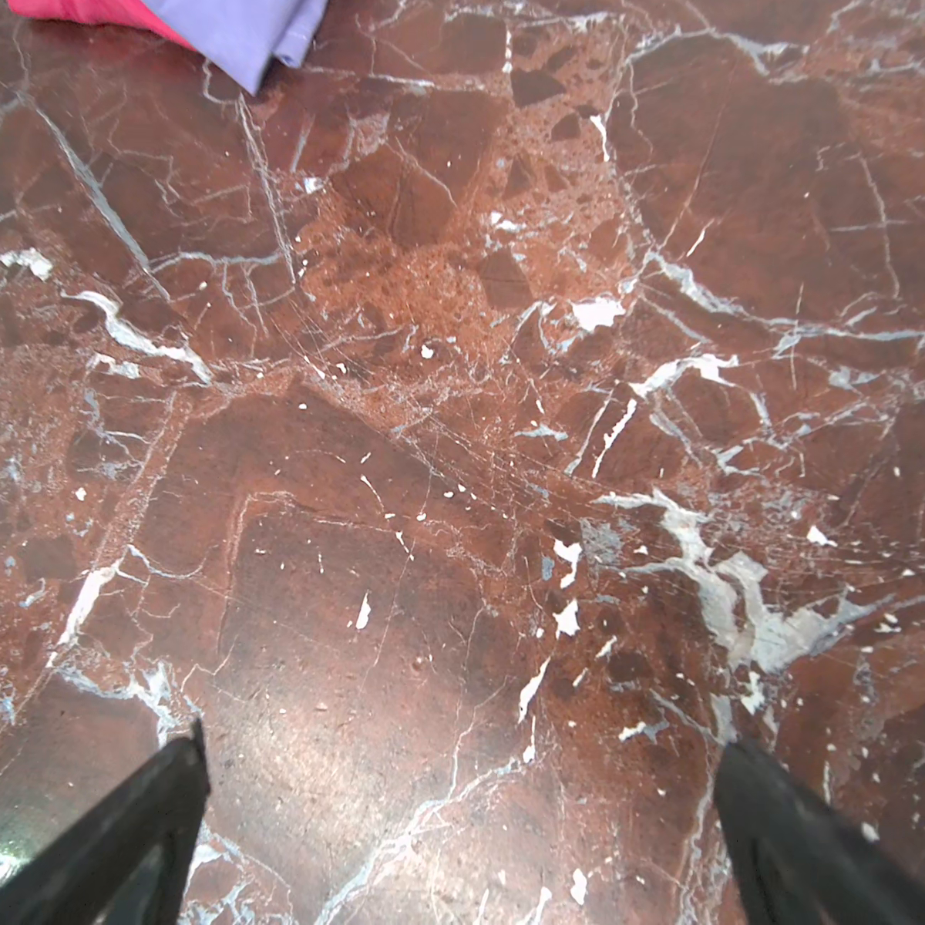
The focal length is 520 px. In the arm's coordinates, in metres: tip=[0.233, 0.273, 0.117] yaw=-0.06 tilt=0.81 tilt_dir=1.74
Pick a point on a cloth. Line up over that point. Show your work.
Cloth: pixel (244, 33)
Spot straight below the gripper: (517, 702)
Error right in the picture ≈ -0.144 m
Error up in the picture ≈ 0.346 m
Picture right, in the arm's axes = (cos(yaw), sin(yaw)) = (cos(-0.06), sin(-0.06)) = (0.998, -0.060)
Picture up, in the arm's axes = (-sin(yaw), cos(yaw)) = (0.060, 0.998)
Move = error right × picture right + error up × picture up = -0.144 × (0.998, -0.060) + 0.346 × (0.060, 0.998) = (-0.123, 0.354) m
Goal = tip + move = (0.233, 0.273) + (-0.123, 0.354) = (0.110, 0.627) m
Distance to move = √((-0.123)² + 0.354²) = 0.375 m
Lined up before moving (within 0.02 m)? 0.375 ≥ 0.02, so no
